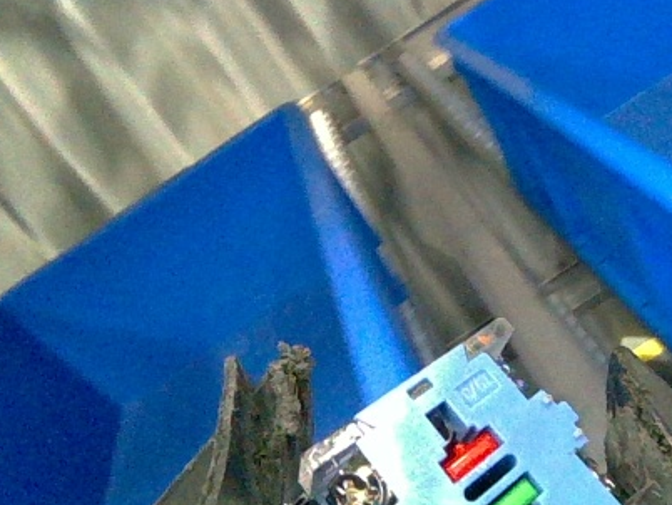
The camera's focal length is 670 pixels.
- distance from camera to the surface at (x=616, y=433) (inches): 3.5
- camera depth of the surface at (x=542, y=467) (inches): 3.3
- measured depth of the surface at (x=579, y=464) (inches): 3.3
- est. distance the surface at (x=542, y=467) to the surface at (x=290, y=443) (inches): 1.2
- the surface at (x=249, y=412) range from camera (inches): 3.3
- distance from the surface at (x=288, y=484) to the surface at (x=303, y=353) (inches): 0.7
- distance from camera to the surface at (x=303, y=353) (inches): 3.8
